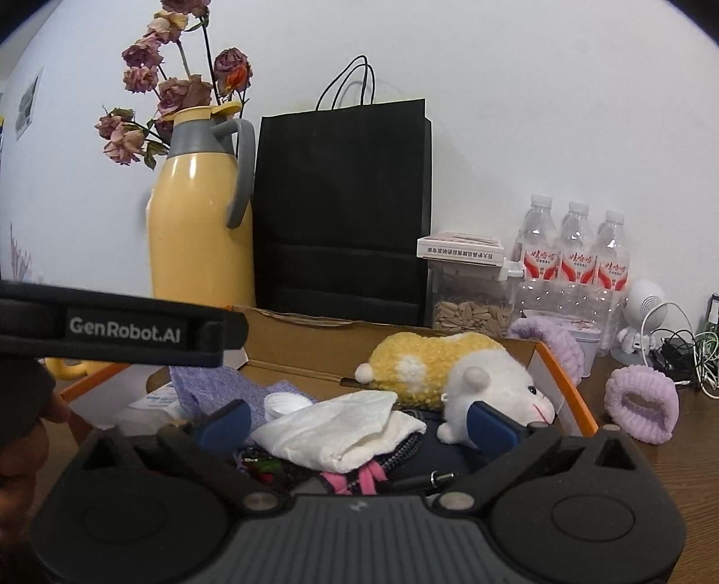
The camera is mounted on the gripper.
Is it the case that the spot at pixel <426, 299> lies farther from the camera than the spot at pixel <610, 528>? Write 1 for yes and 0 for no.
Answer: 1
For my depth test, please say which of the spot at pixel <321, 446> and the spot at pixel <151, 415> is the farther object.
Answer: The spot at pixel <151, 415> is further.
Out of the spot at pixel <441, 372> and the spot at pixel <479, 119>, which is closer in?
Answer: The spot at pixel <441, 372>, I think.
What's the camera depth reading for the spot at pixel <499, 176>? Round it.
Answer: It's roughly 0.44 metres from the lens.
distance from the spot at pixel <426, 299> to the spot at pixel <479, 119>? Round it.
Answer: Approximately 0.30 metres.
